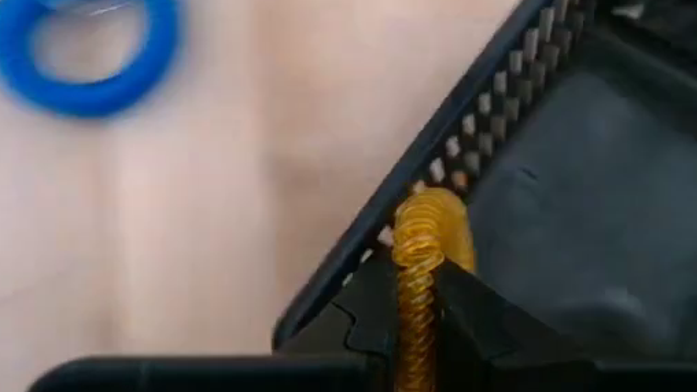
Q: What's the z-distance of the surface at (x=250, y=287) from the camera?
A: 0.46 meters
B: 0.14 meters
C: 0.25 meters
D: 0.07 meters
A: B: 0.14 meters
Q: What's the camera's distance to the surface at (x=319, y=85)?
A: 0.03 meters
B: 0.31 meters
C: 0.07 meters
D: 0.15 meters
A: D: 0.15 meters
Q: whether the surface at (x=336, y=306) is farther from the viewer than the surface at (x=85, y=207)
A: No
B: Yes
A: A: No
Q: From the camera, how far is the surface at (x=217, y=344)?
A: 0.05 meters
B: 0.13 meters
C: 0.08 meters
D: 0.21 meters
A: B: 0.13 meters
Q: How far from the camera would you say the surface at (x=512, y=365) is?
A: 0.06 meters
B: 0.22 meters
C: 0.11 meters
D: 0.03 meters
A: A: 0.06 meters
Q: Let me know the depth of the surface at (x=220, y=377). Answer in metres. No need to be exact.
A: 0.03 meters
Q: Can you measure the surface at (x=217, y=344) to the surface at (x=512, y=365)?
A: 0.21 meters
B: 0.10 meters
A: B: 0.10 meters
